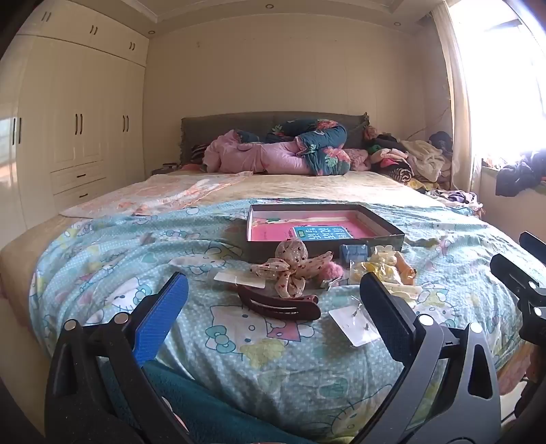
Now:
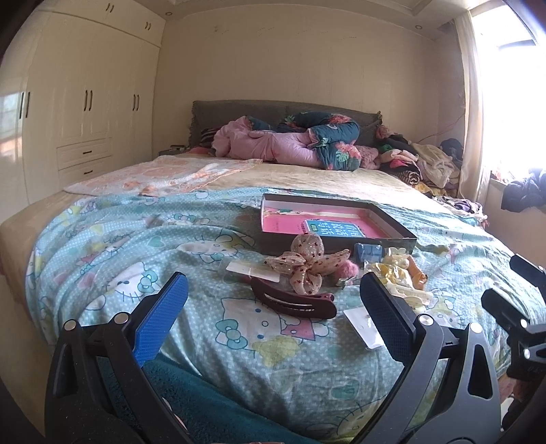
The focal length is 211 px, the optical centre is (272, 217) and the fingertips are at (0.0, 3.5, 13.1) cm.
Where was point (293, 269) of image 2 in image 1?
[278, 275]
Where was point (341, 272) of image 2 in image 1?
[324, 274]
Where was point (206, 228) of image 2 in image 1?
[195, 242]
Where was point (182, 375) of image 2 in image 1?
[174, 378]
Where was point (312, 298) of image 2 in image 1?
[295, 300]
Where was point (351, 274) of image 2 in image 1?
[335, 275]
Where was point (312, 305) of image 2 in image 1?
[296, 308]
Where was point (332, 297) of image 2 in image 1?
[316, 299]
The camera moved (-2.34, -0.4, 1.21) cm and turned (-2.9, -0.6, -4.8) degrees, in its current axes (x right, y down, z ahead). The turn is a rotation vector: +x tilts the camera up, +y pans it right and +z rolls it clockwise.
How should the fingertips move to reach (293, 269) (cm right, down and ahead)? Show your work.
In image 1: (278, 275)
Lens distortion: too large to triangulate
Depth ~ 26.9 cm
Right of the camera ~ 2.8 cm
Down from the camera ~ 6.8 cm
Offset = (right, down, depth) - fingertips = (2.8, 6.8, 26.9) - (0.0, 3.5, 13.1) = (2.8, 3.3, 13.8) cm
If I closed now, would that point be between the fingertips? no
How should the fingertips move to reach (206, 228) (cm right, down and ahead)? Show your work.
In image 1: (195, 242)
Lens distortion: too large to triangulate
Depth ~ 35.7 cm
Right of the camera ~ -11.6 cm
Down from the camera ~ 1.9 cm
Offset = (right, down, depth) - fingertips = (-11.6, 1.9, 35.7) - (0.0, 3.5, 13.1) = (-11.6, -1.6, 22.6) cm
If I closed now, would that point be between the fingertips? no
